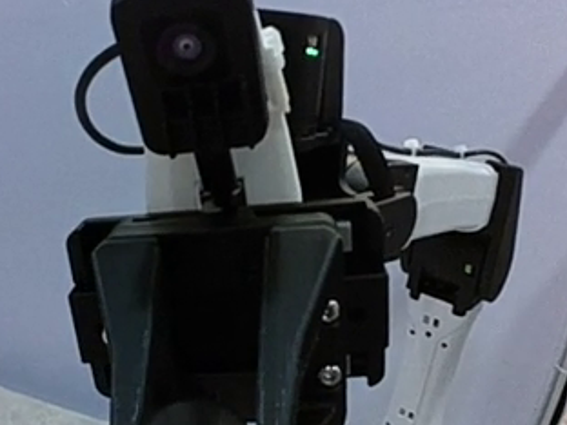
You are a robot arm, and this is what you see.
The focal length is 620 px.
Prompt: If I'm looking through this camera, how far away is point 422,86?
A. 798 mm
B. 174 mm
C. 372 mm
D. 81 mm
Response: A

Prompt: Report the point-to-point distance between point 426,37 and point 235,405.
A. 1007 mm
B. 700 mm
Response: B

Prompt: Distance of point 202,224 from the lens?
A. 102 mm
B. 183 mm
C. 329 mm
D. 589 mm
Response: B

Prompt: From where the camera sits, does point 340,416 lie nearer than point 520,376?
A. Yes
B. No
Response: A

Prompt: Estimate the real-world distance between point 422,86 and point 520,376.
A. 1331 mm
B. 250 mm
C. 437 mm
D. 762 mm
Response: C

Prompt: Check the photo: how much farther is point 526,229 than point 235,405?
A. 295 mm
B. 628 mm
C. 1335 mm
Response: B

